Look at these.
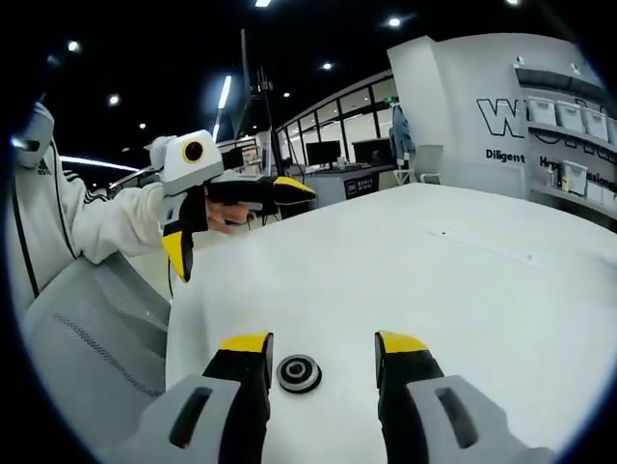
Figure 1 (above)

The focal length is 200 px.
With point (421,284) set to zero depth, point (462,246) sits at 67 mm.
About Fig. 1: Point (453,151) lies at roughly 1805 mm from the camera.
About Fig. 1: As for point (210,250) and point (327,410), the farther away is point (210,250).
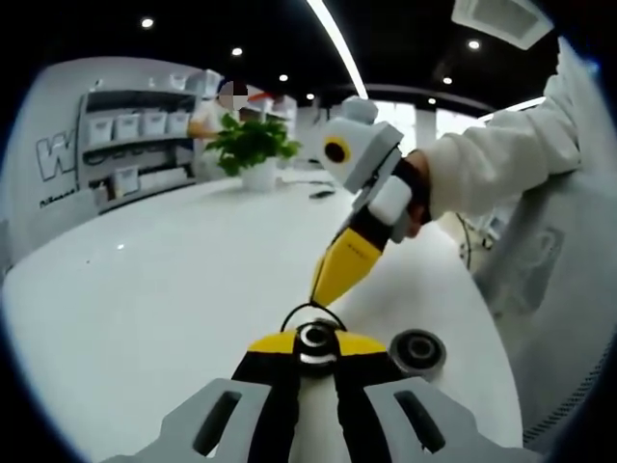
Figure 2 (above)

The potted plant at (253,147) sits 645 mm from the camera.
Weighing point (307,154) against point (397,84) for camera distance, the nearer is point (397,84).
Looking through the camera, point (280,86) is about 3793 mm away.
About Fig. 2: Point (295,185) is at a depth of 861 mm.
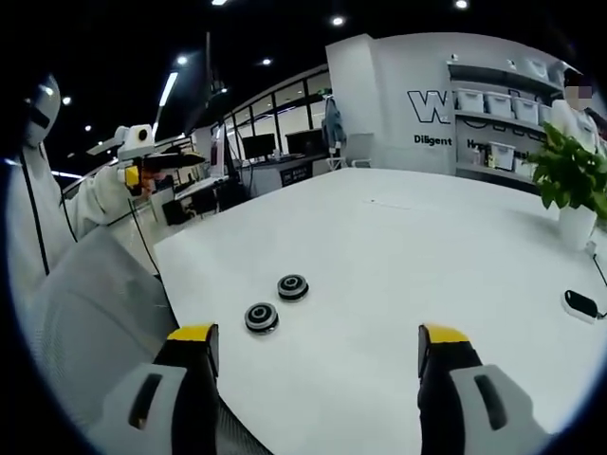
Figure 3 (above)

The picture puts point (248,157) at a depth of 2638 mm.
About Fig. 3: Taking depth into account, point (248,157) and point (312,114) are 1702 mm apart.
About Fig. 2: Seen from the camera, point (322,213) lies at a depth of 460 mm.
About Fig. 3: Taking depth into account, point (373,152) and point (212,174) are 2015 mm apart.
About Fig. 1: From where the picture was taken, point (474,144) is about 1638 mm away.
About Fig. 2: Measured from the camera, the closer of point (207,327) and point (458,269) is point (207,327).
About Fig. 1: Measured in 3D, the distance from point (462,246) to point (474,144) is 2236 mm.
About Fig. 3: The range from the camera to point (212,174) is 922 mm.
